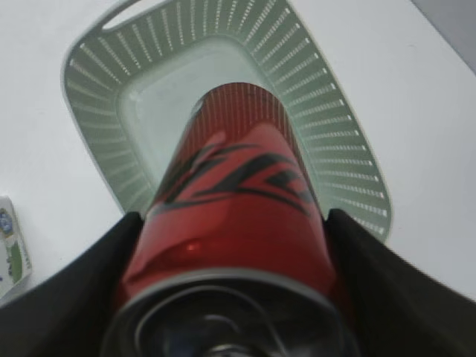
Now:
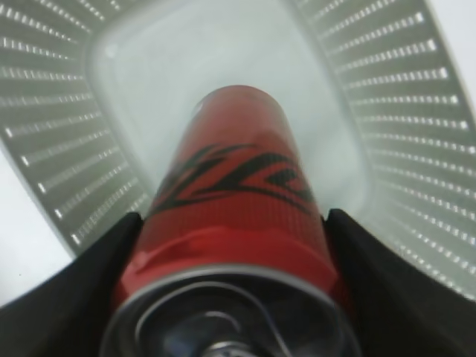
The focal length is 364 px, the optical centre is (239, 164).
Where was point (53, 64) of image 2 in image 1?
[96, 102]
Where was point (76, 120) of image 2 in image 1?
[112, 140]
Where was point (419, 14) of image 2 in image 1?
[326, 71]
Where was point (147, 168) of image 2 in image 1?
[156, 177]
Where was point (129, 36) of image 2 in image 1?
[145, 86]
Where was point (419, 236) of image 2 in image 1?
hidden
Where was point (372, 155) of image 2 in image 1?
[315, 165]
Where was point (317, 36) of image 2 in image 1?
[273, 84]
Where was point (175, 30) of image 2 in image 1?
[177, 81]
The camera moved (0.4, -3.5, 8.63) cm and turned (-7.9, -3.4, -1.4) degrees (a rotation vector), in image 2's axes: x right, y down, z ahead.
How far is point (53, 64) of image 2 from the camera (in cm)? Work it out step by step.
Same point in image 1: (96, 102)
Lens distortion: small
Without the rotation = (96, 102) rotated by (7.9, 3.4, 1.4) degrees = (118, 47)
Disparity in x = 118 − 53 = 65 px
Pixels from centre = 118 − 239 = -121 px
Depth = (focal length × move right − pixels from centre × move ahead) / disparity = (364 × 0.4 − (-121) × 8.63) / 65 = (145.6 − (-1044.23)) / 65 = 1189.83 / 65 = 18.3 cm
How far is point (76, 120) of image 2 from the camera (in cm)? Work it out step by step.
Same point in image 1: (112, 140)
Lens distortion: small
Without the rotation = (112, 140) rotated by (7.9, 3.4, 1.4) degrees = (135, 87)
Disparity in x = 135 − 76 = 59 px
Pixels from centre = 135 − 239 = -104 px
Depth = (focal length × move right − pixels from centre × move ahead) / disparity = (364 × 0.4 − (-104) × 8.63) / 59 = (145.6 − (-897.52)) / 59 = 1043.12 / 59 = 17.7 cm
